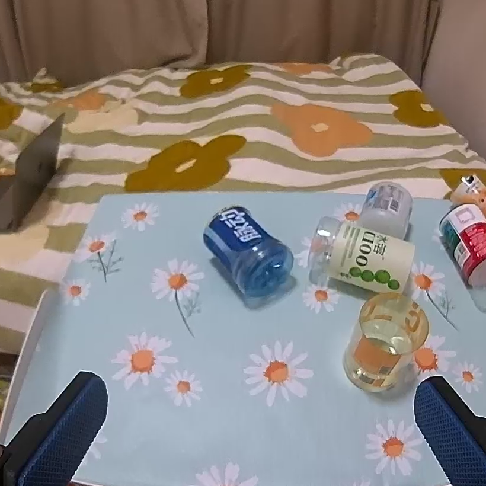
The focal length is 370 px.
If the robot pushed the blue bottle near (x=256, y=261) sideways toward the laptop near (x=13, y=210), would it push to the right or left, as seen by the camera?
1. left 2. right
1
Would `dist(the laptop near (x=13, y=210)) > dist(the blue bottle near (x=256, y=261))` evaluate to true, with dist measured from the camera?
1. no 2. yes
2
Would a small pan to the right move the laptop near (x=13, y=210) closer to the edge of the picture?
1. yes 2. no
1
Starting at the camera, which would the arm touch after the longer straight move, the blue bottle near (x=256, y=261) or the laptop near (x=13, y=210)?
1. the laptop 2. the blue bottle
1
